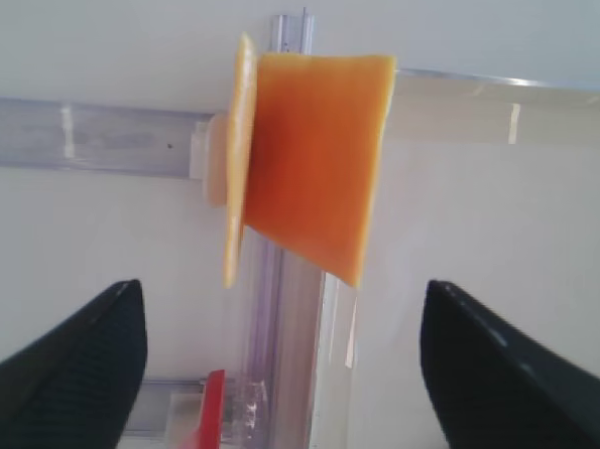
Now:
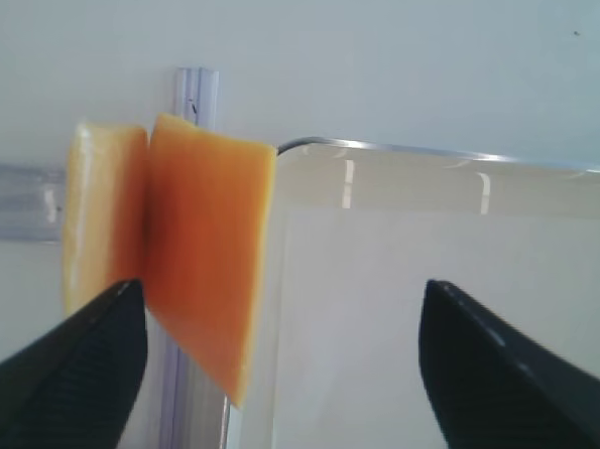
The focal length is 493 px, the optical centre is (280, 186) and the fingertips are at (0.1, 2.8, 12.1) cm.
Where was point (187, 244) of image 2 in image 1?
[299, 160]
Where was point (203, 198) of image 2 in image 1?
[317, 116]
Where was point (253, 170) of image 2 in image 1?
[373, 79]
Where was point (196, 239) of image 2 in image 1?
[308, 154]
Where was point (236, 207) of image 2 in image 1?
[354, 116]
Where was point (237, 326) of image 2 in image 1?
[354, 219]
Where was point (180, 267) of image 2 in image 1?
[290, 182]
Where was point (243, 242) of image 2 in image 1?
[361, 145]
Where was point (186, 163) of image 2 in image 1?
[297, 89]
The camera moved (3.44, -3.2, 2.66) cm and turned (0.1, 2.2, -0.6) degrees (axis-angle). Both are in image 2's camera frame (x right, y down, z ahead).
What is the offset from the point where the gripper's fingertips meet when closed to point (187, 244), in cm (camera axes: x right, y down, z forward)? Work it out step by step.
Same point in image 1: (299, 160)
Lens distortion: small
Without the rotation = (299, 160) rotated by (-0.1, -2.2, 0.6) degrees = (280, 161)
Disparity in x = 280 - 187 = 93 px
Pixels from centre = 280 - 280 = 0 px
Depth = (focal length · move right - pixels from centre · move ahead) / disparity = (493 · 3.44 - 0 · 2.66) / 93 = (1695.92 - 0) / 93 = 1695.92 / 93 = 18.2 cm
Right of the camera = (x - centre x) · depth / focal length = (187 - 280) · 18.2 / 493 = -3.4 cm
Down from the camera = (y - centre y) · depth / focal length = (244 - 186) · 18.2 / 493 = 2.1 cm
Offset = (right, down, depth) - fingertips = (-3.4, 2.1, 18.2) - (0.1, 2.8, 12.1) = (-3.5, -0.7, 6.1) cm
Is that point where the fingertips would close? no
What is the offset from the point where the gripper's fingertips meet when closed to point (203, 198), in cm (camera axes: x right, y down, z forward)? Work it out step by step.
Same point in image 1: (317, 116)
Lens distortion: small
Without the rotation = (317, 116) rotated by (-0.1, -2.2, 0.6) degrees = (299, 117)
Disparity in x = 299 - 203 = 96 px
Pixels from centre = 299 - 280 = 19 px
Depth = (focal length · move right - pixels from centre · move ahead) / disparity = (493 · 3.44 - 19 · 2.66) / 96 = (1695.92 - 50.54) / 96 = 1645.38 / 96 = 17.1 cm
Right of the camera = (x - centre x) · depth / focal length = (203 - 280) · 17.1 / 493 = -2.7 cm
Down from the camera = (y - centre y) · depth / focal length = (198 - 186) · 17.1 / 493 = 0.4 cm
Offset = (right, down, depth) - fingertips = (-2.7, 0.4, 17.1) - (0.1, 2.8, 12.1) = (-2.8, -2.4, 5.0) cm
Is that point where the fingertips would close? no
